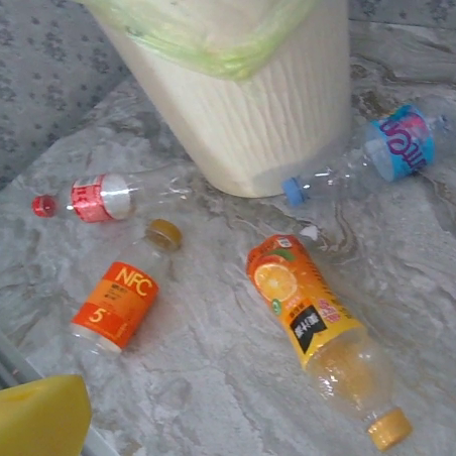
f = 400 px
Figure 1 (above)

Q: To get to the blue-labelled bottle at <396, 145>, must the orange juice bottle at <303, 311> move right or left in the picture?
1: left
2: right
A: 2
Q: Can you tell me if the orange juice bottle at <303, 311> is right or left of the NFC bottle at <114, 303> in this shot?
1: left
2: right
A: 2
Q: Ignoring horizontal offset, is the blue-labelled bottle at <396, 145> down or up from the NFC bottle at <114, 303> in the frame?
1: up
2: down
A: 1
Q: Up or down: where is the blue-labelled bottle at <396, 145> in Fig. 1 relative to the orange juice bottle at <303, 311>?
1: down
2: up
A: 2
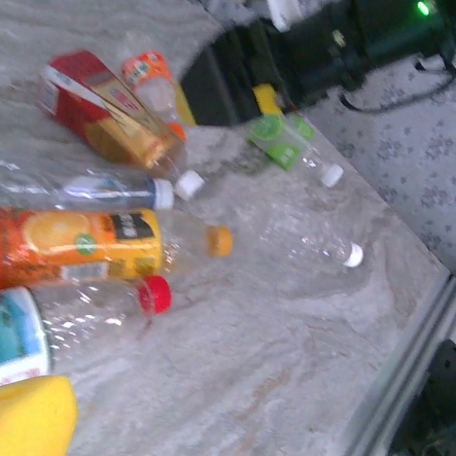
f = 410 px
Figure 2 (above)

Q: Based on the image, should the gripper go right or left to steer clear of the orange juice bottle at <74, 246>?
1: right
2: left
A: 1
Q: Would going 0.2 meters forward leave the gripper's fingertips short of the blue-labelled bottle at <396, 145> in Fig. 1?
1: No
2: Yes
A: 2
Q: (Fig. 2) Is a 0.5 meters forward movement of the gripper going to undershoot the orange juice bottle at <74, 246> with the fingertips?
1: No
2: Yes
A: 1
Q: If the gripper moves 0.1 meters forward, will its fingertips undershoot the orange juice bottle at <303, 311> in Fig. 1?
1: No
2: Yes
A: 2
